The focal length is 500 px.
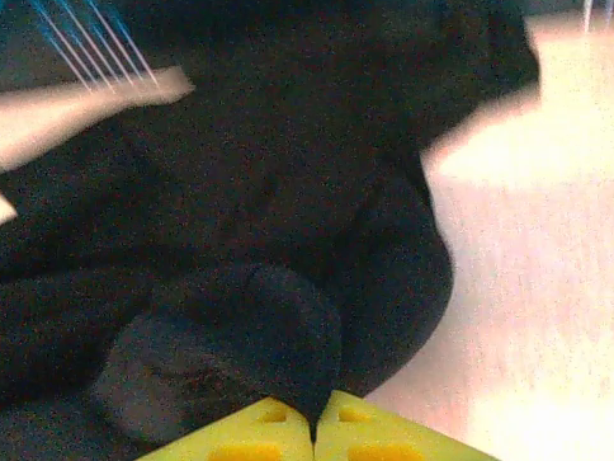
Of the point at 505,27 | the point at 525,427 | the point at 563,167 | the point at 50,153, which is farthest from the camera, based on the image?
the point at 50,153

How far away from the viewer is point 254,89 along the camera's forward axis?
535 mm

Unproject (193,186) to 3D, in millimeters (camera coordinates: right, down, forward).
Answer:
(-108, -42, 472)

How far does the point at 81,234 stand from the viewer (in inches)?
17.78

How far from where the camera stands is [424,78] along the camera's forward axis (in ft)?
1.55

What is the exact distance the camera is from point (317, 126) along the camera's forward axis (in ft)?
1.56

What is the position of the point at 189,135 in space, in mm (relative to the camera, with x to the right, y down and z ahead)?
(-122, -99, 515)

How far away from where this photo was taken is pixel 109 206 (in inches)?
18.54

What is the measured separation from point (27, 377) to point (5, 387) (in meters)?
0.01

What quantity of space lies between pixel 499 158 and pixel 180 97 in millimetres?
347

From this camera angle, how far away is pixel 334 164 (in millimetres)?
444

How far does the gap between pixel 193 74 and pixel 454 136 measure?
0.34m

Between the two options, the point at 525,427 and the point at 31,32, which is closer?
the point at 525,427

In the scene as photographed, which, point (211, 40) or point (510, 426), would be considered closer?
point (510, 426)

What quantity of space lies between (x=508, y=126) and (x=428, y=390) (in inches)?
9.48

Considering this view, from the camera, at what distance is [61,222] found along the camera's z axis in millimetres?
446

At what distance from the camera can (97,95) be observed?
25.69 inches

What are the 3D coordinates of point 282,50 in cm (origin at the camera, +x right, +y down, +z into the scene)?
(-2.8, -20.4, 56.4)

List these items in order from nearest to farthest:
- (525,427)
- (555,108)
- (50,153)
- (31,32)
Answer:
1. (525,427)
2. (555,108)
3. (50,153)
4. (31,32)

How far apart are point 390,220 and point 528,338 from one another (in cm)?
12.8

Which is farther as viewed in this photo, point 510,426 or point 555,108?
point 555,108

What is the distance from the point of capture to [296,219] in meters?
0.42

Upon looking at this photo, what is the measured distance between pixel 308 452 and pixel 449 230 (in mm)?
346
